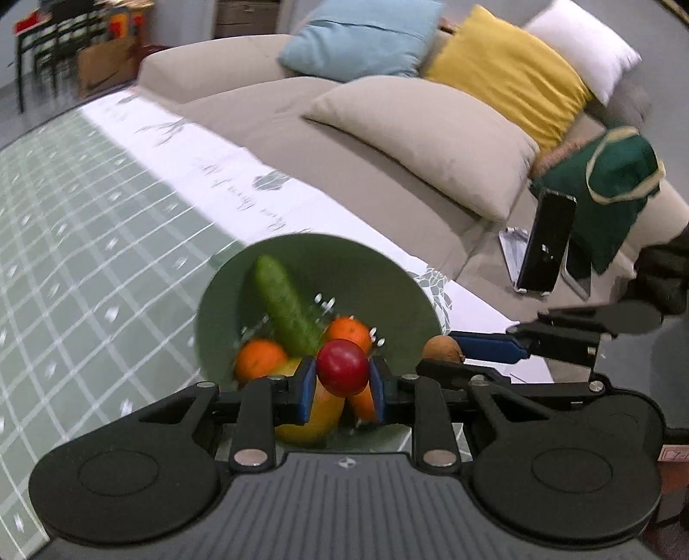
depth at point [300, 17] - 114.6 cm
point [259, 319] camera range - 31.0 cm
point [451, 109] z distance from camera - 57.0 cm
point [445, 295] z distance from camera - 39.9 cm
